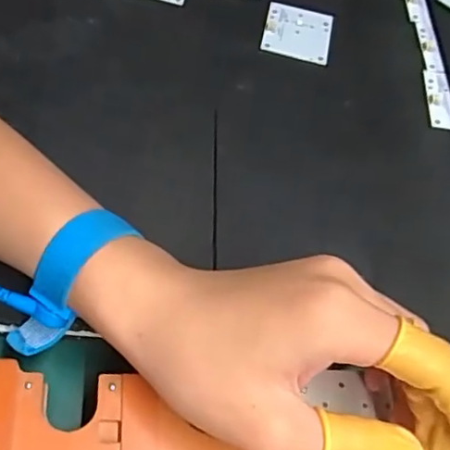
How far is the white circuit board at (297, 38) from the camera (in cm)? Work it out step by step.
Opposite edges: (264, 26), (330, 42)
Actual size ~ 4.7 cm
Size in the image = sqrt((330 - 264)**2 + (42 - 26)**2) = 68 px
Focal length ~ 590 px
Distance = focal length * actual size / size in the image = 590 * 4.7 / 68 = 40.8 cm
